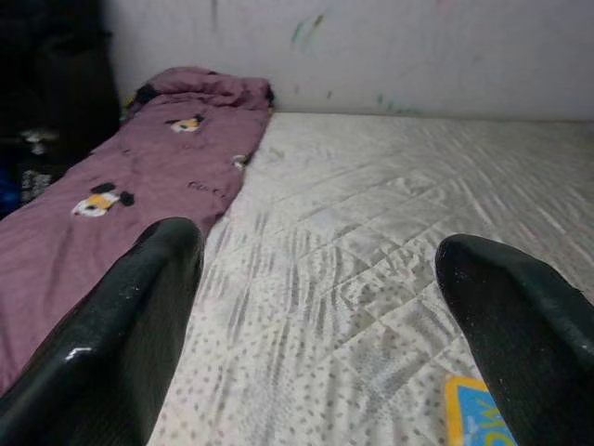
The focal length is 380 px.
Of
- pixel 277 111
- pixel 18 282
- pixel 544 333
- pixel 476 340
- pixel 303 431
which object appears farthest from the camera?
pixel 277 111

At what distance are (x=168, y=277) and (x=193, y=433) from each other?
42.7 cm

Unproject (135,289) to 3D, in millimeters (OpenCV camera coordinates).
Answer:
(-29, 12, 66)

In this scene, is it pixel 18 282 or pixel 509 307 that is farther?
pixel 18 282

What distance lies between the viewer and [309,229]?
0.76m

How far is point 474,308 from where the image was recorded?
8.6 centimetres

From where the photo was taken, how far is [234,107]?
1.26 metres

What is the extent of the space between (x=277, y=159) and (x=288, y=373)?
653 millimetres

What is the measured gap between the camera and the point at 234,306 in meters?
0.59

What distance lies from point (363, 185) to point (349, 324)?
0.44 metres

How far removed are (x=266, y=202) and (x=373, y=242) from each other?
259mm

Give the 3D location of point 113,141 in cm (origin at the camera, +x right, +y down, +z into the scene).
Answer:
(-51.2, -22.5, 102.8)

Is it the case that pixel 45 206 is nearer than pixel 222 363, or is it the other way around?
pixel 222 363

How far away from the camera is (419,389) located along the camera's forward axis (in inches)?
18.55

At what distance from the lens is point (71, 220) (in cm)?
73.6

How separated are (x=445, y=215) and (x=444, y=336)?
0.34 m

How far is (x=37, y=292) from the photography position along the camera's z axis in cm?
55.9

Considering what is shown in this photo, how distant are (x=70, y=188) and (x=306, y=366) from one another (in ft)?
2.25

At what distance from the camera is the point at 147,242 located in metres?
0.08

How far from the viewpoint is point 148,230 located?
0.09 meters

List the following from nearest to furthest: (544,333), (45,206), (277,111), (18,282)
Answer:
(544,333) < (18,282) < (45,206) < (277,111)

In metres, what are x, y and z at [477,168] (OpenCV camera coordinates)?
(0.473, -0.147, 1.003)

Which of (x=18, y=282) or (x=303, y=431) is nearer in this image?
(x=303, y=431)
